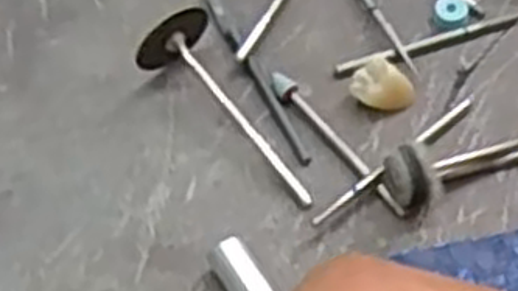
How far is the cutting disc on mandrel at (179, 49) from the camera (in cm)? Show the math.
Opposite edges: (189, 6), (305, 210)
True span ≈ 4.7 cm
Apparent span = √((305 - 189)² + (210 - 6)²) = 235 px
Focal length ≈ 1070 px
Depth = focal length × true span / apparent span = 1070 × 4.7 / 235 = 21.4 cm
